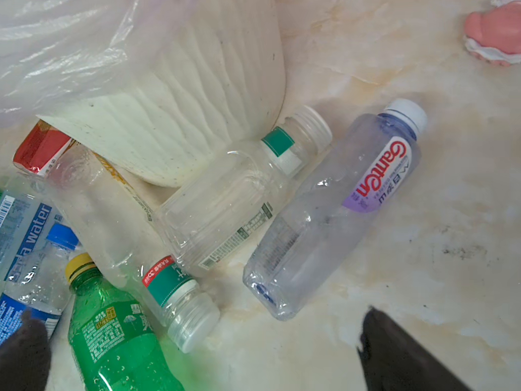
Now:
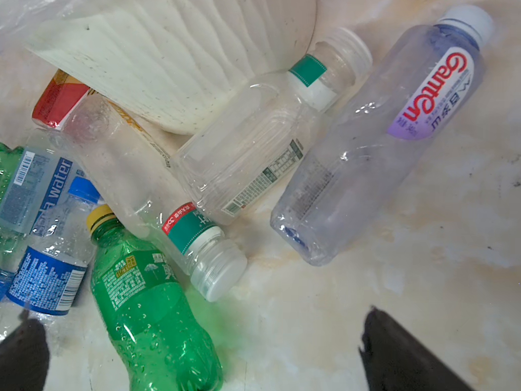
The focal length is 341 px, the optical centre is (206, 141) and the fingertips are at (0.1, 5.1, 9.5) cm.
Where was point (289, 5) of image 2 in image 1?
[264, 85]
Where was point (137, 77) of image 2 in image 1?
[128, 142]
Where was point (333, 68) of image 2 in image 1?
[299, 141]
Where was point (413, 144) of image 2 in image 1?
[364, 215]
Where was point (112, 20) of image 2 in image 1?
[114, 99]
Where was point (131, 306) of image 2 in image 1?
[110, 358]
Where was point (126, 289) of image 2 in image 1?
[105, 341]
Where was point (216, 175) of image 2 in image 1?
[196, 231]
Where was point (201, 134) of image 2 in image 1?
[182, 193]
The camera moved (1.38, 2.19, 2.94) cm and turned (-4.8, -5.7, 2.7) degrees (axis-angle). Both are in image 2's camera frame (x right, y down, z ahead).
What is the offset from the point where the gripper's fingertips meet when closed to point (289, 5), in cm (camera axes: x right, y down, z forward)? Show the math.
Same point in image 1: (264, 85)
Lens distortion: small, but non-square pixels can throw off triangulation
Estimated depth ≈ 25.6 cm
Right of the camera ≈ 6.3 cm
Down from the camera ≈ -9.5 cm
From the fingertips = (right, down, depth) - fingertips = (6.3, -9.5, 25.6) - (0.1, 5.1, 9.5) = (6.2, -14.6, 16.1) cm
Between the fingers? no
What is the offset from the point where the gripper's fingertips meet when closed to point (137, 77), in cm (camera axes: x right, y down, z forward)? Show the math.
Same point in image 1: (128, 142)
Lens distortion: small, but non-square pixels can throw off triangulation
Estimated depth ≈ 23.4 cm
Right of the camera ≈ -4.7 cm
Down from the camera ≈ -4.1 cm
From the fingertips = (right, down, depth) - fingertips = (-4.7, -4.1, 23.4) - (0.1, 5.1, 9.5) = (-4.8, -9.2, 13.9) cm
Between the fingers? no
